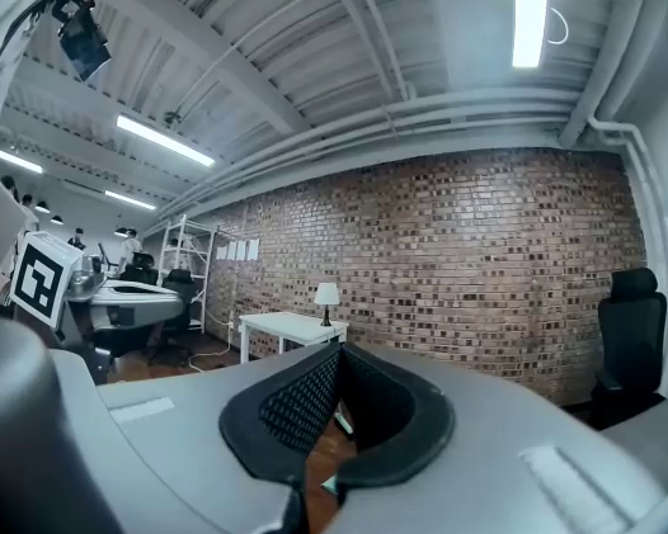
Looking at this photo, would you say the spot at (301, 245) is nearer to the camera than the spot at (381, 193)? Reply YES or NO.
NO
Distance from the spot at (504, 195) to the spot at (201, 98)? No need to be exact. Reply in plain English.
distance from the spot at (201, 98) to the spot at (504, 195) is roughly 11 feet
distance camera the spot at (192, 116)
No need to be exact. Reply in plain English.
The spot at (192, 116) lies at roughly 6 feet from the camera.
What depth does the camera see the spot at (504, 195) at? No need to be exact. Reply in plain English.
The distance from the camera to the spot at (504, 195) is 4 feet.
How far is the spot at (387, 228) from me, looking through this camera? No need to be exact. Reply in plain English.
Measured from the camera, the spot at (387, 228) is 6 feet away.
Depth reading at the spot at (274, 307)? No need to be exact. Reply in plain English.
As far as I can tell, the spot at (274, 307) is 7 feet from the camera.
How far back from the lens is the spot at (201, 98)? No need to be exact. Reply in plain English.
The camera's distance to the spot at (201, 98) comes out to 5 feet.
